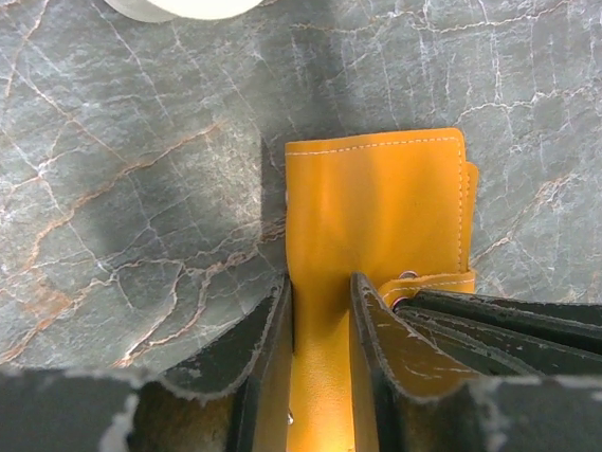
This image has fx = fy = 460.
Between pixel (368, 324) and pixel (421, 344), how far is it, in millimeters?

That's roughly 14 mm.

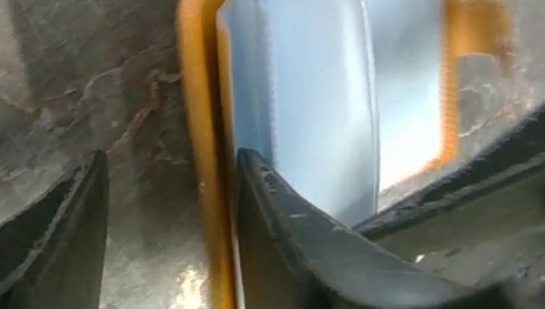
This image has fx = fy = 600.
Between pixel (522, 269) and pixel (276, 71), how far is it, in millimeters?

That's roughly 290 mm.

